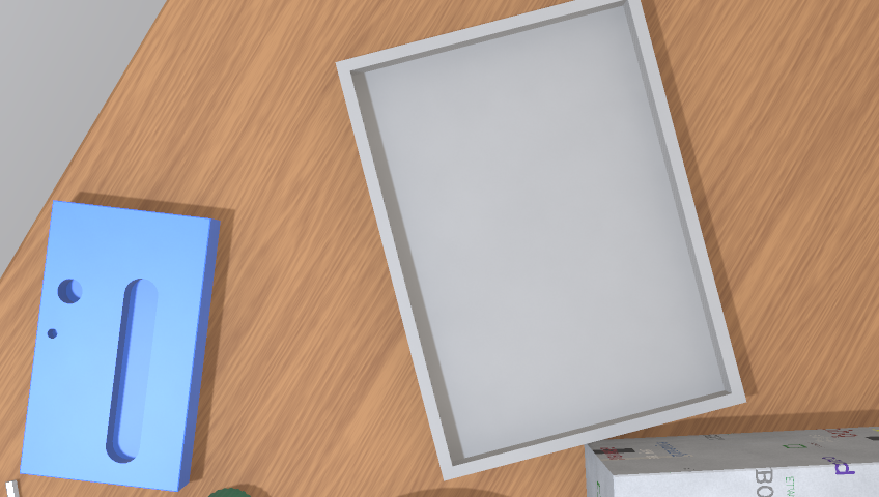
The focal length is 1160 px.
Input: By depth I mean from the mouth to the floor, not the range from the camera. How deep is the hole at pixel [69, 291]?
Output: 1.4 cm
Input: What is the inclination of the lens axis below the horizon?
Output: 89 degrees
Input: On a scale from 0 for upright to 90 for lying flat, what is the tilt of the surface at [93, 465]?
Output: 90 degrees
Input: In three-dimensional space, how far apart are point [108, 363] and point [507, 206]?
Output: 22.3 cm
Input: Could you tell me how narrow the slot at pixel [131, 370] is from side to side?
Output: 1.7 cm
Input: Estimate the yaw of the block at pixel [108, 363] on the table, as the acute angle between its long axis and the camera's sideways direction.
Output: 83 degrees
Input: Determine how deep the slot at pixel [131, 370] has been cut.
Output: 1.3 cm
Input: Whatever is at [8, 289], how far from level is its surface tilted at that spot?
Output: 0 degrees
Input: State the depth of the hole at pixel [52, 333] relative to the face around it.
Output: 0.8 cm
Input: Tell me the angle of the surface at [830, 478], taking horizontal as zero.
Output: 0 degrees
